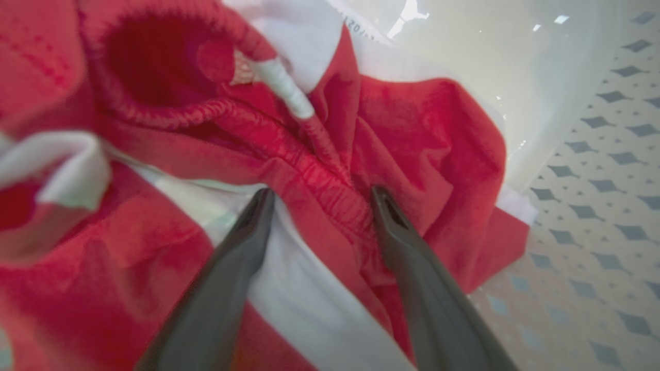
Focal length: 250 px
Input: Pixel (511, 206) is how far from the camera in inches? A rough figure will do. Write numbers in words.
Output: four inches
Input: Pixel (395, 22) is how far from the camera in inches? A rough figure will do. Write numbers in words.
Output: four inches
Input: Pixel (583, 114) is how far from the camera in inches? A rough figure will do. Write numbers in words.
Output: four inches
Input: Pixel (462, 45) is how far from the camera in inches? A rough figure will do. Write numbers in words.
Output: four inches
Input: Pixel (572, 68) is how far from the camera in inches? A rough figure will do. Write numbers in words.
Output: four inches
